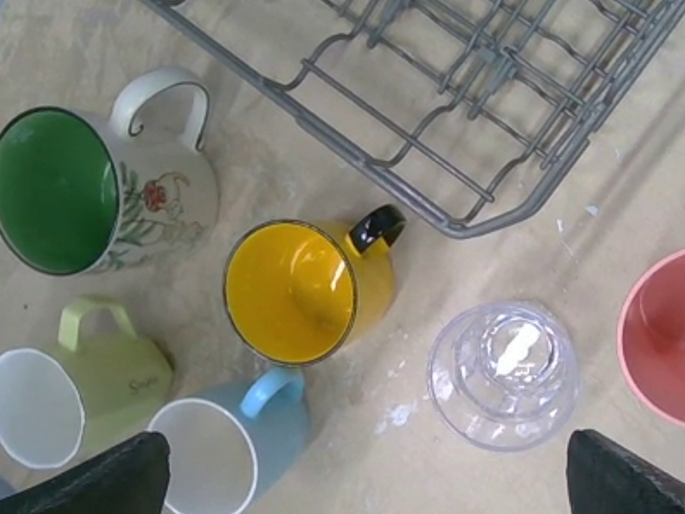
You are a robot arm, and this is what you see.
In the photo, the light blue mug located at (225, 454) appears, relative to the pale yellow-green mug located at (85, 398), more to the right.
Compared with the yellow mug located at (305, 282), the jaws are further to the right in the image.
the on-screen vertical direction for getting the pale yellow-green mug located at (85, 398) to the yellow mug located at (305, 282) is up
